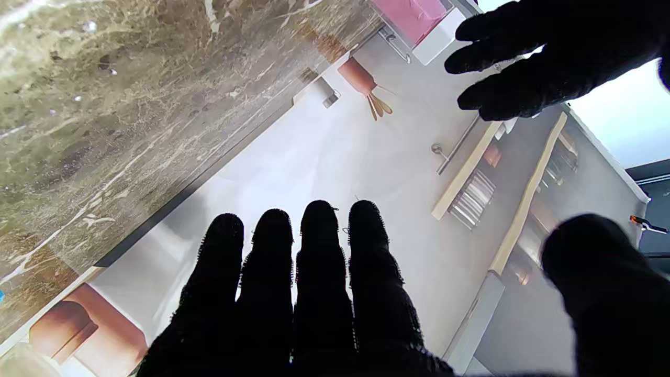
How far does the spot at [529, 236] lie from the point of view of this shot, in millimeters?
approx. 790 millimeters

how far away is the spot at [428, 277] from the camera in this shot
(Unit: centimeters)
approx. 67.2 centimeters

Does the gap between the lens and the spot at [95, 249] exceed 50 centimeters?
no

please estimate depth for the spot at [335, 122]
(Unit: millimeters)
approx. 699 millimeters

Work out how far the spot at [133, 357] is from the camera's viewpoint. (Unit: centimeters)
approx. 47.0 centimeters

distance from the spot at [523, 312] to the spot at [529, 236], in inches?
approx. 8.0 inches

